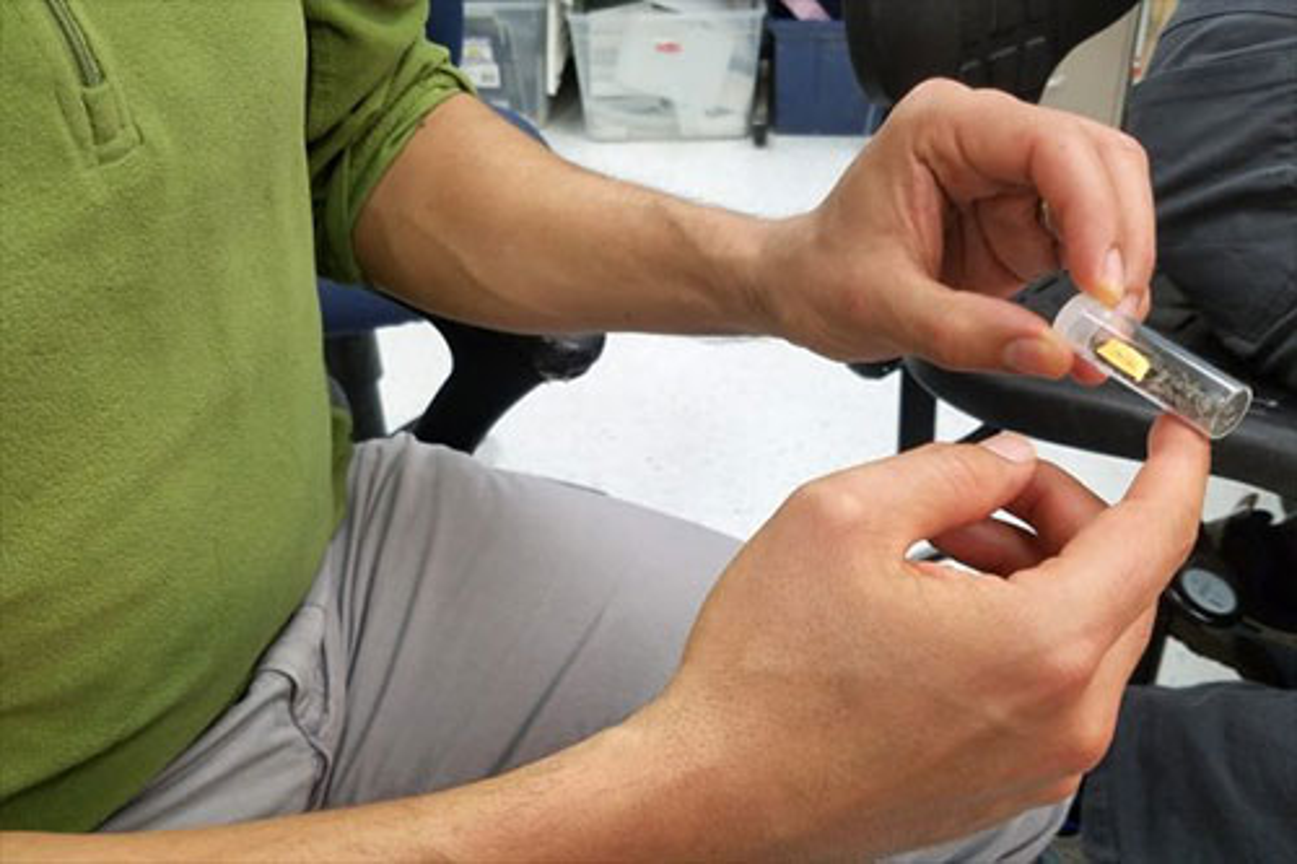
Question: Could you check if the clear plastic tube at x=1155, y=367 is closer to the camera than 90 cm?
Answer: Yes

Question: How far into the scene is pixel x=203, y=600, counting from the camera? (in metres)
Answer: It's about 0.480 m away.

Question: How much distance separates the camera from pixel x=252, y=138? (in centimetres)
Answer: 48.8 cm.

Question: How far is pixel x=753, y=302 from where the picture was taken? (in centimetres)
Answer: Approximately 55.5 cm.

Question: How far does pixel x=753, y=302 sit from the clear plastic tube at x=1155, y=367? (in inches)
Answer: 5.4 in or so.

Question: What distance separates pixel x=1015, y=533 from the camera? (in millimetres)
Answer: Depth: 461 mm.

